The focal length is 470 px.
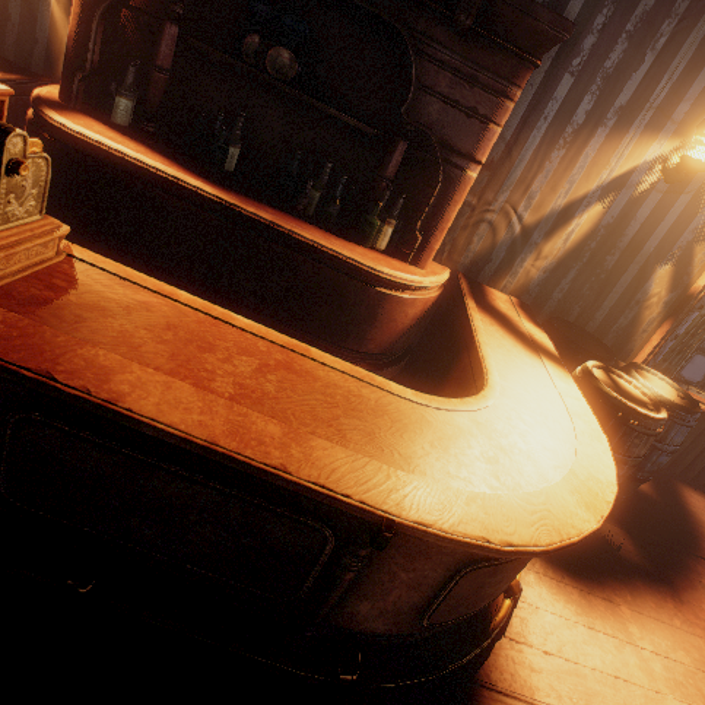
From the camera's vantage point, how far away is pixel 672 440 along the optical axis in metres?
3.47

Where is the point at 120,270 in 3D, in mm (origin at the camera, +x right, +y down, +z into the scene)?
(-914, -333, 1893)

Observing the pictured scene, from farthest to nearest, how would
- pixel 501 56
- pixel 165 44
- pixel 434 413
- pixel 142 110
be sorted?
pixel 142 110
pixel 165 44
pixel 501 56
pixel 434 413

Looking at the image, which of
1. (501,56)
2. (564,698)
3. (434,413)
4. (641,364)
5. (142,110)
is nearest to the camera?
(434,413)

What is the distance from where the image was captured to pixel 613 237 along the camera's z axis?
373 cm

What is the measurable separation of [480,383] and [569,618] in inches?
55.9

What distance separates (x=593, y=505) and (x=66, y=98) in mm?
4189

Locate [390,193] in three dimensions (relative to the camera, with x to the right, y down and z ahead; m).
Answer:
(0.32, -1.32, 3.73)

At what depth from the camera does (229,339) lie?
1.84m

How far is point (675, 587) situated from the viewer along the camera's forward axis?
10.9 ft

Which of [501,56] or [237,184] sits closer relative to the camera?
[501,56]

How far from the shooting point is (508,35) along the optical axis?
2800 millimetres

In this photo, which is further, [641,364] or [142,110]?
[641,364]

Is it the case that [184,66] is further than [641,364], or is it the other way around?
[641,364]

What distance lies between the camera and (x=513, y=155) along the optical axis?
11.6 feet

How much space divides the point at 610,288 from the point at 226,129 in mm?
3418

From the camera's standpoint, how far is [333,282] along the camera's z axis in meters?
3.34

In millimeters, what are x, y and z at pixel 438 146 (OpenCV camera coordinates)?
(617, -1478, 3178)

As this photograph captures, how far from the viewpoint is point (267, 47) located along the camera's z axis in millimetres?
3114

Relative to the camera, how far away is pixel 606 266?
12.6 ft

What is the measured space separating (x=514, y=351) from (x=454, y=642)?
5.42ft

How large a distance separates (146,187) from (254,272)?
2.95ft

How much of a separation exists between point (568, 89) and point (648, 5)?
0.72m
